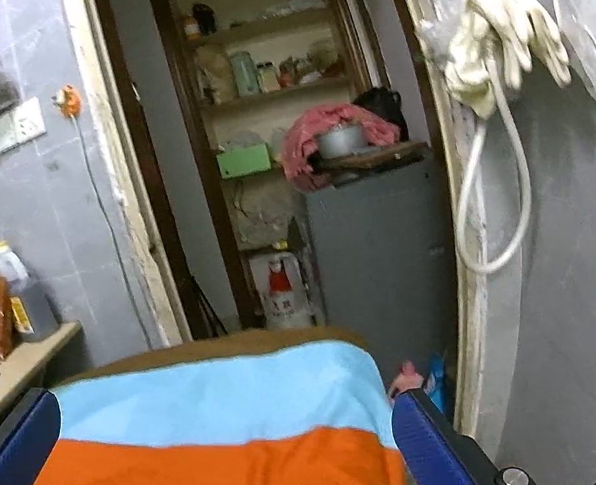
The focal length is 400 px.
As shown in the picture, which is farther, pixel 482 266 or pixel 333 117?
pixel 333 117

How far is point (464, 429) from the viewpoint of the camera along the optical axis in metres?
0.961

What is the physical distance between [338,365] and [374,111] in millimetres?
1452

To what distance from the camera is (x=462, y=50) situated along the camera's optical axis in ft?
1.921

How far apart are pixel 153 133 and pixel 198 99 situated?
0.971 ft

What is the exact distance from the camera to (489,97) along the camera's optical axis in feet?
1.927

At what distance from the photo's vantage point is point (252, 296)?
2203 mm

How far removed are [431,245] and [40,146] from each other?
112.2 cm

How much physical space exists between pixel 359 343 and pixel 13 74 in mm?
914

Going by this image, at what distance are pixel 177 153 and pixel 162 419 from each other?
1.719m

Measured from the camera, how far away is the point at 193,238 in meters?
2.071

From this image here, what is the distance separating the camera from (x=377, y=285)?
4.038 ft

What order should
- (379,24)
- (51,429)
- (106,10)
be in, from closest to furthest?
(51,429)
(106,10)
(379,24)

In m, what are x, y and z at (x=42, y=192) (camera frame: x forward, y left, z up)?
(0.765, 0.573, 0.129)

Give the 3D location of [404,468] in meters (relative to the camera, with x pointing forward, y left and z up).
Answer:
(0.375, -0.127, -0.240)

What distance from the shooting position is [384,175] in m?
1.153

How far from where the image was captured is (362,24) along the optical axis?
5.592ft

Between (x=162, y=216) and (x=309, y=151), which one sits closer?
(x=162, y=216)

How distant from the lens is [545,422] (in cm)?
70.2

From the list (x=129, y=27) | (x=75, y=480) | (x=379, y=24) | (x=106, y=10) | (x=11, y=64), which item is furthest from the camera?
(x=129, y=27)

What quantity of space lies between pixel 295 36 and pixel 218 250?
123.6cm

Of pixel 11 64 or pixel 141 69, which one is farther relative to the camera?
pixel 141 69

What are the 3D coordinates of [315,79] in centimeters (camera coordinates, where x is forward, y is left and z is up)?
(191.5, -11.6, 82.8)
